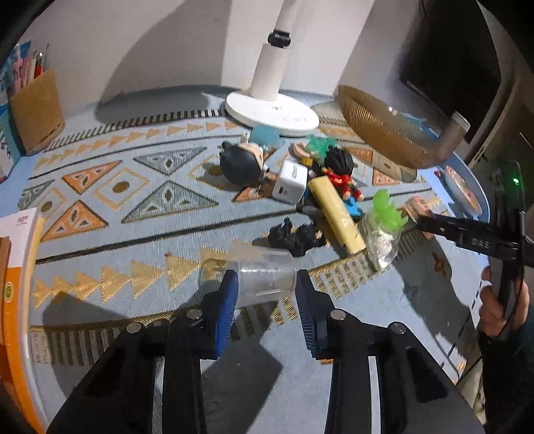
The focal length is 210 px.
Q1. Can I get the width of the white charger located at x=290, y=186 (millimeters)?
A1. approx. 27 millimeters

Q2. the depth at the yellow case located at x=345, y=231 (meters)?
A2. approx. 0.170 meters

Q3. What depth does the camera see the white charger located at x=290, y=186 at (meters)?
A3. approx. 0.178 meters

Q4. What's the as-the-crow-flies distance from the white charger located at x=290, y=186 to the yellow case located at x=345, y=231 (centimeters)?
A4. approx. 6.3 centimeters

